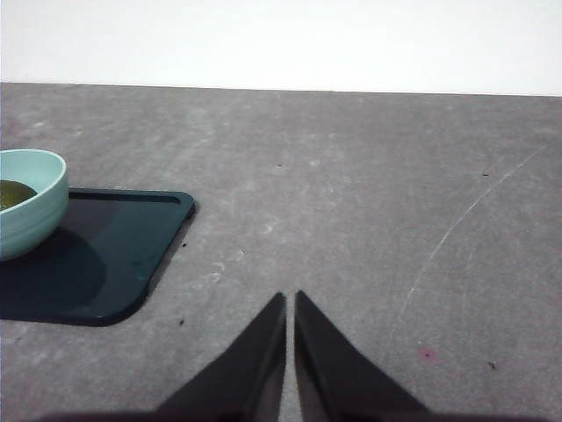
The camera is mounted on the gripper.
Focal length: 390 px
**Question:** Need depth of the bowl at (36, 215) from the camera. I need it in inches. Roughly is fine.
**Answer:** ~12 in

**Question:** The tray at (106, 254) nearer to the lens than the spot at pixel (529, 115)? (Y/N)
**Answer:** Y

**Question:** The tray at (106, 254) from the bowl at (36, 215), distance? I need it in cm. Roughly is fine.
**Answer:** ~6 cm

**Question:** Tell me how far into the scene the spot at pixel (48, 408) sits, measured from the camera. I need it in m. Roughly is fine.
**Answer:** ~0.22 m

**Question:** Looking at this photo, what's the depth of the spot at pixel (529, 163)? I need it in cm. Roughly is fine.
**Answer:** ~45 cm

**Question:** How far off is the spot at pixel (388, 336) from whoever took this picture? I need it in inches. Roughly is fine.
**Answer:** ~10 in

